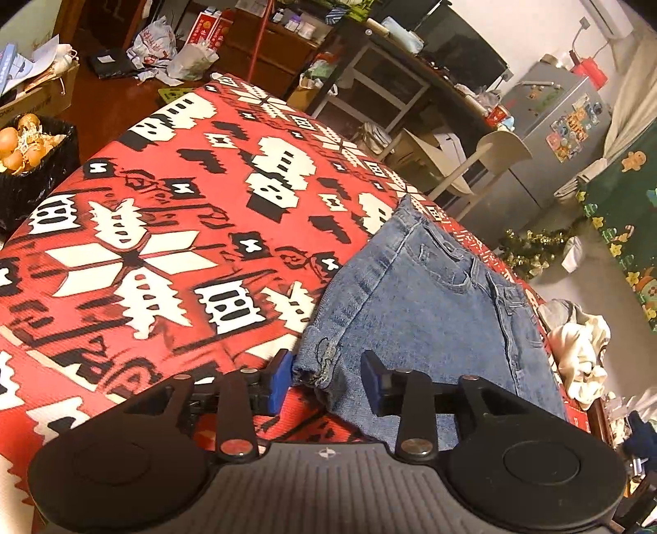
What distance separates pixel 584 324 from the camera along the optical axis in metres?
0.530

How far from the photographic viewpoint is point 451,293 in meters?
0.326

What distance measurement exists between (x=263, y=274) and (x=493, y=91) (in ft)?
7.224

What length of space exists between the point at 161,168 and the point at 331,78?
1395 millimetres

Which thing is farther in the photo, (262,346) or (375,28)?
(375,28)

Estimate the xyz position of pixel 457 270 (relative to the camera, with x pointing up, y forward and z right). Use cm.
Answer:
(2.3, 36.9, 16.6)

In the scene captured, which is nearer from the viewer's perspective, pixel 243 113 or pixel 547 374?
pixel 243 113

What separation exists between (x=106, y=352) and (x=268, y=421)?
0.298 feet

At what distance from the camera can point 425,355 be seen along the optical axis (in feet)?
0.796

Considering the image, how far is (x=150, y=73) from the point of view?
1096 mm

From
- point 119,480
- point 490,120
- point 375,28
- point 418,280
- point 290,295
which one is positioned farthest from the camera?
point 490,120

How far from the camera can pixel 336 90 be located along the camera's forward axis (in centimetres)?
140.1

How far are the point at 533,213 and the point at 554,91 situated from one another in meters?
0.808

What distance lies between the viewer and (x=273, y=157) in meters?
0.294

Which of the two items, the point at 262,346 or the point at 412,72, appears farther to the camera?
the point at 412,72

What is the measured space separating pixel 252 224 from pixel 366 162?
0.283 meters

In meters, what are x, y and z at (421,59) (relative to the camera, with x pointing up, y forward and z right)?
(1.142, 1.172, 0.466)

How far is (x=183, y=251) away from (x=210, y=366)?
75mm

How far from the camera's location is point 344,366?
188 mm

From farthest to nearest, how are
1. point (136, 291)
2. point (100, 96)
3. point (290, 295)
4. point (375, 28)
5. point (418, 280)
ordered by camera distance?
point (375, 28)
point (100, 96)
point (418, 280)
point (290, 295)
point (136, 291)

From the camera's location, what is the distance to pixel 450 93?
1277 millimetres

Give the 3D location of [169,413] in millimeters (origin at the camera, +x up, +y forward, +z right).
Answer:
(-34, 70, -43)

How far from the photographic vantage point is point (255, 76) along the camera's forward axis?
130.8 centimetres
